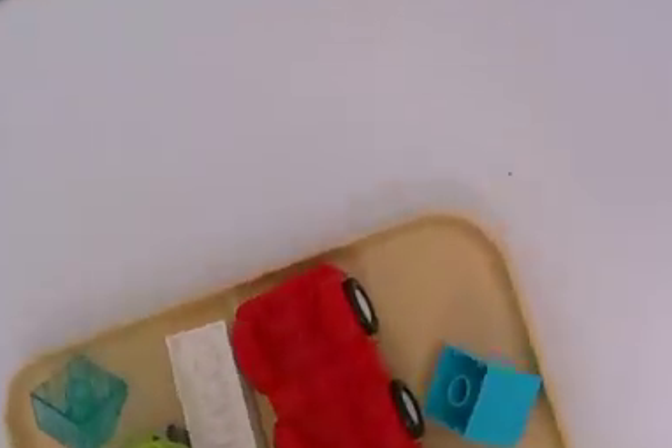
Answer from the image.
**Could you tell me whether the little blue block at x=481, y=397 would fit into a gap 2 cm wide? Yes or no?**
No

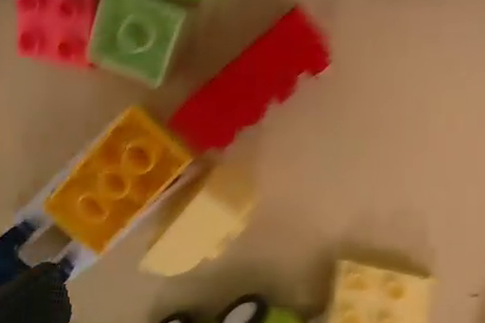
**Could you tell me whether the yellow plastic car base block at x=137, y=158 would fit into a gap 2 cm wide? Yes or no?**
No

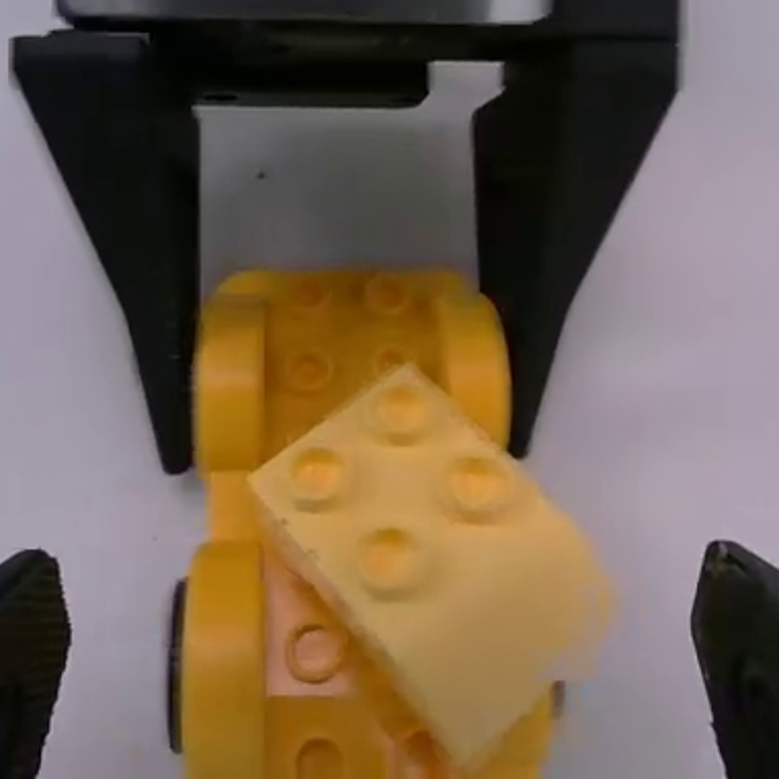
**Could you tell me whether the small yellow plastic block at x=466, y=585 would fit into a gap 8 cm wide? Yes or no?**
Yes

